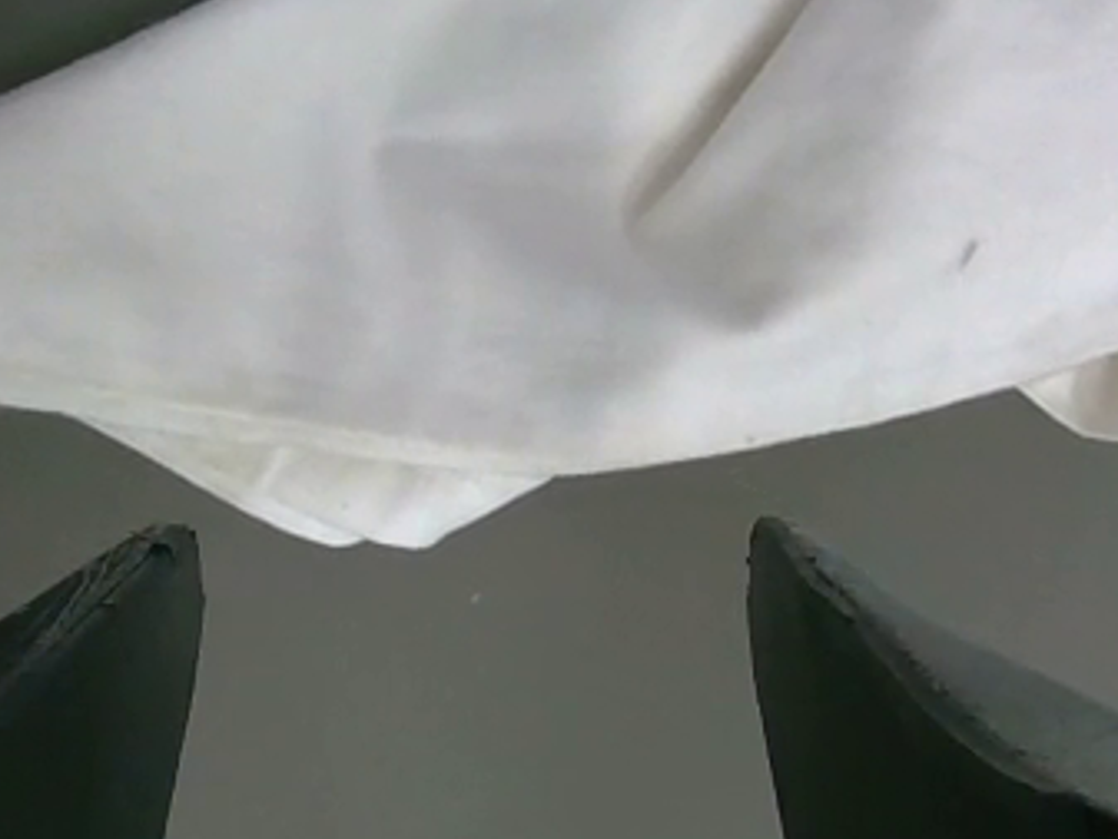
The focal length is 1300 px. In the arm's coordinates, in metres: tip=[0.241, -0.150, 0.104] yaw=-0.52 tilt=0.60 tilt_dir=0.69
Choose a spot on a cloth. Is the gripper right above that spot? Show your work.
Cloth: at (1030, 38)
Where the gripper would land: (377, 383)
Offset right in the picture ~ 0.103 m
Offset up in the picture ~ 0.053 m
Picture right, in the arm's axes = (cos(yaw), sin(yaw)) = (cos(-0.52), sin(-0.52)) = (0.868, -0.497)
Picture up, in the arm's axes = (-sin(yaw), cos(yaw)) = (0.497, 0.868)
Move = offset right * picture right + offset up * picture up = 0.103 * (0.868, -0.497) + 0.053 * (0.497, 0.868) = (0.116, -0.005) m
Target = tip + move = (0.241, -0.150) + (0.116, -0.005) = (0.357, -0.155) m
Length of the move = sqrt(0.116**2 + (-0.005)**2) = 0.116 m
Lined up (within 0.02 m)? 0.116 >= 0.02, so no
